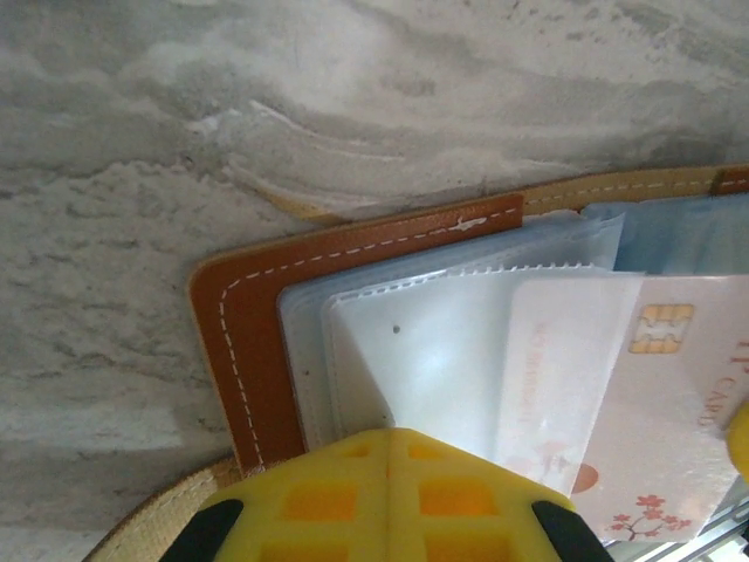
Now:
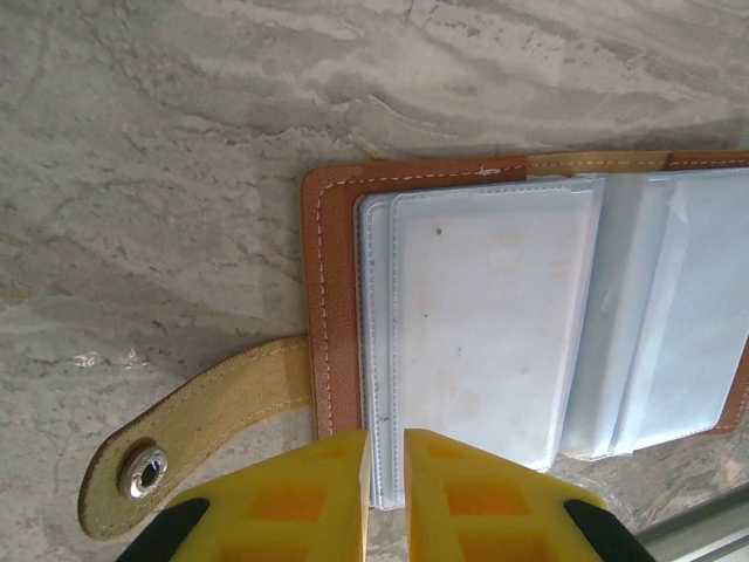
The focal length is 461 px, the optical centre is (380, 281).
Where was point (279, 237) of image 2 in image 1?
[125, 327]
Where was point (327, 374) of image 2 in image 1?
hidden
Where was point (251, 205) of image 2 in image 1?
[65, 289]
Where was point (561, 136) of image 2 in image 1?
[555, 148]
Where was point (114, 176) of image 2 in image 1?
out of view
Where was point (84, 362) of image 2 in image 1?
out of view
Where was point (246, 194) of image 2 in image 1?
[52, 274]
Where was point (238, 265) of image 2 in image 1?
[61, 374]
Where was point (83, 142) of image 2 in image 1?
out of view
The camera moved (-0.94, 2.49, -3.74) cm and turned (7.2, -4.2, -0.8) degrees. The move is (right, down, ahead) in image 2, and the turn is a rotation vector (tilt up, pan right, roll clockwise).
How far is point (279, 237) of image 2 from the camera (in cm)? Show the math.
In image 1: (125, 327)
Lens distortion: small
Without the rotation = (125, 327) rotated by (-7.2, 4.2, 0.8) degrees = (162, 380)
Shift in y = 380 − 237 = 143 px
Pixels from centre = 380 − 281 = 99 px
Depth = (focal length × move down − pixels from centre × move ahead) / shift = (461 × 2.49 − 99 × (-3.74)) / 143 = (1147.89 − (-370.26)) / 143 = 1518.15 / 143 = 10.6 cm
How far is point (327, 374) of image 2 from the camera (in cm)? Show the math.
In image 1: hidden, so can't triangulate
Estimated depth ≈ 11.7 cm
